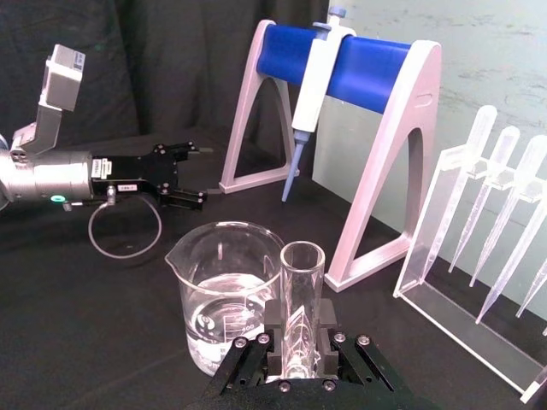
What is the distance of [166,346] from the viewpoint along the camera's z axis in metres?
0.33

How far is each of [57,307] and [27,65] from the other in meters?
0.51

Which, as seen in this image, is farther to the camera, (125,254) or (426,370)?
(125,254)

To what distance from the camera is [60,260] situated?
1.397ft

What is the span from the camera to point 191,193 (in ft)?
1.35

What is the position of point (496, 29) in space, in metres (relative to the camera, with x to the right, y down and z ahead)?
(0.393, -0.311, 0.587)

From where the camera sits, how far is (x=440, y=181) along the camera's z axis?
1.057 feet

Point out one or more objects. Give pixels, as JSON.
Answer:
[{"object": "tube", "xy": [299, 307]}, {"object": "beaker", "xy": [225, 294]}]

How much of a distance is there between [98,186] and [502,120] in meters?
0.68

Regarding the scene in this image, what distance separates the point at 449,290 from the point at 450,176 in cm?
18.0

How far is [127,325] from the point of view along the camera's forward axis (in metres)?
0.35

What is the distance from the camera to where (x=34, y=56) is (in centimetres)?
62.6

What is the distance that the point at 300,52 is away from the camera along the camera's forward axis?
0.44 m

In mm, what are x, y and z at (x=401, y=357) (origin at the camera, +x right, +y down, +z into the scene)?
(131, 155, 341)

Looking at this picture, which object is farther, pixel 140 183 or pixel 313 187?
pixel 313 187

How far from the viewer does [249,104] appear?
54.4 centimetres

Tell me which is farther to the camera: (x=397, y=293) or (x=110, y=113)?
(x=110, y=113)

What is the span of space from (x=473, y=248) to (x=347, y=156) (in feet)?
1.28
